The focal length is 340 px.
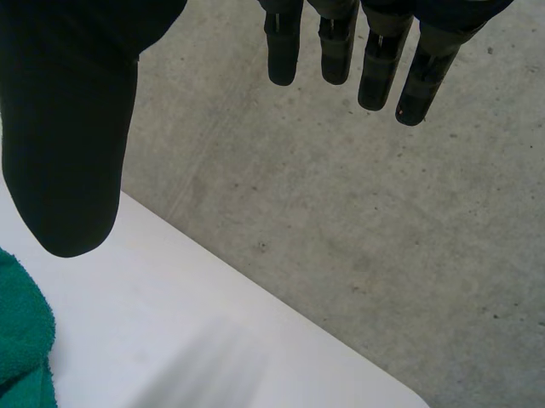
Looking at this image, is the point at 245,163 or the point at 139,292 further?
the point at 245,163

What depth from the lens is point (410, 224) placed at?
2.035ft

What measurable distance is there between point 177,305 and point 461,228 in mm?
502

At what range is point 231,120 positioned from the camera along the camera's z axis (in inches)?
26.87

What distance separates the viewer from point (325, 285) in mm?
668

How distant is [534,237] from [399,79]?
0.360 m

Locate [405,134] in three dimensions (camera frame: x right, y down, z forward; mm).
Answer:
(248, -121, 608)

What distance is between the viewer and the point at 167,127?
717mm

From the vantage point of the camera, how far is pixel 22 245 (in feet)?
1.400

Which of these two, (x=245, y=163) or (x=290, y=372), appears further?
(x=245, y=163)

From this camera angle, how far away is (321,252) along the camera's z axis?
66.5 cm

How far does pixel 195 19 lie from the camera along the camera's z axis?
67.9 cm

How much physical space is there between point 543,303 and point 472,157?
0.283 metres

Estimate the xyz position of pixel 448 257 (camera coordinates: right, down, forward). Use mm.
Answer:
(327, 104, 609)

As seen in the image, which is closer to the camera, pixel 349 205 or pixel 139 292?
pixel 139 292

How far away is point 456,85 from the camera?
0.580 metres

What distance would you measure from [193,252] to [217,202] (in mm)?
116

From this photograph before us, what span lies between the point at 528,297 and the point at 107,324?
67.2 centimetres

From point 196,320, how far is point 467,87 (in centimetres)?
58.7

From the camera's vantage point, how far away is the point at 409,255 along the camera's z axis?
24.62 inches

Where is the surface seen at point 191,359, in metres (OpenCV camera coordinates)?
(-0.095, 0.194, 0.407)
